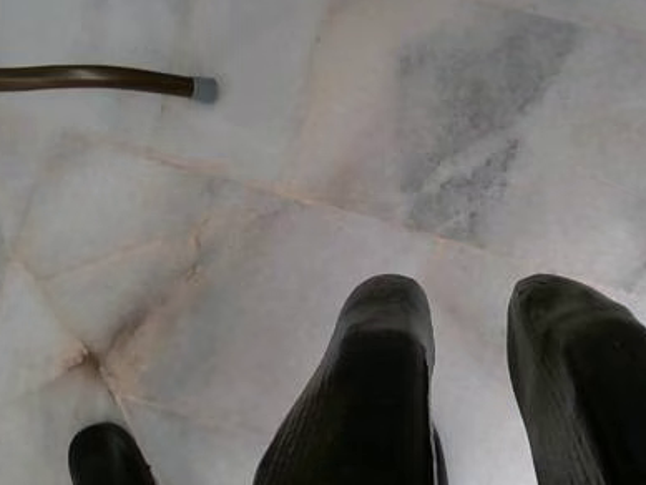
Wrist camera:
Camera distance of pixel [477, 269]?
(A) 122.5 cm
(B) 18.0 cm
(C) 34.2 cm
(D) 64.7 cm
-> (D) 64.7 cm
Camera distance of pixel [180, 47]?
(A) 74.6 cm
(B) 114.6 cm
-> (A) 74.6 cm
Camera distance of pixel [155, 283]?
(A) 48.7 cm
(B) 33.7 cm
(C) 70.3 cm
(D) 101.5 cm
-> (C) 70.3 cm
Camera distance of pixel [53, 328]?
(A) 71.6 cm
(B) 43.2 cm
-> (A) 71.6 cm
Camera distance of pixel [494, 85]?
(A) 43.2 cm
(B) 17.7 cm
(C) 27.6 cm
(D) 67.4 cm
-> (D) 67.4 cm
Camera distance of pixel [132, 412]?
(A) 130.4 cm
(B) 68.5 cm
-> (B) 68.5 cm
